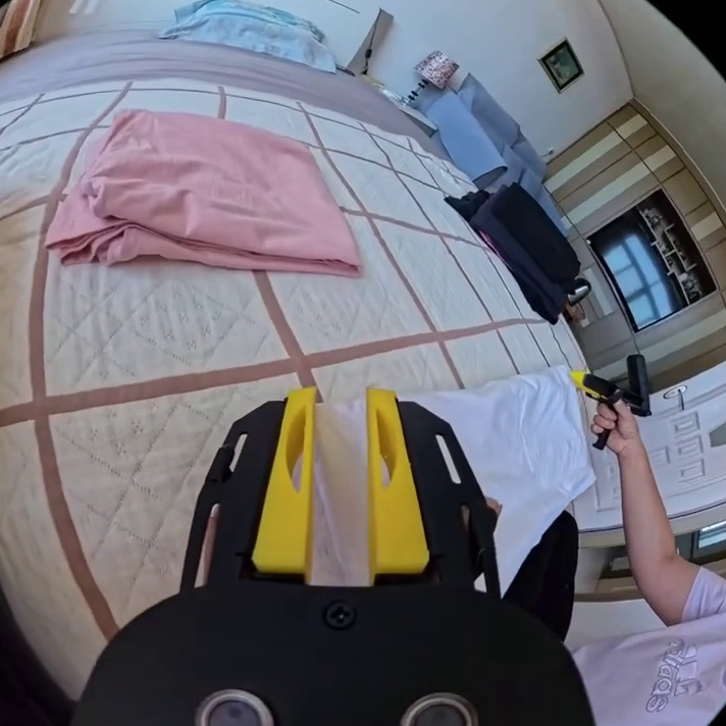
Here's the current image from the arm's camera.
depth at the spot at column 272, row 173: 0.261 metres
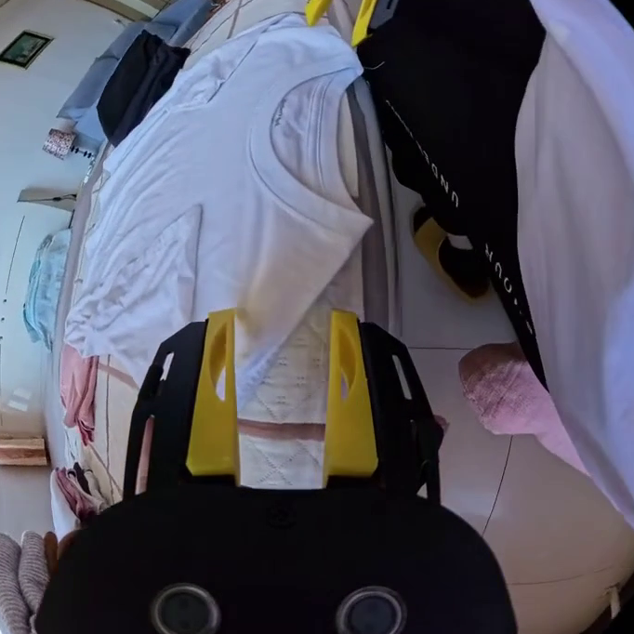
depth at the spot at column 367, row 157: 0.232 metres
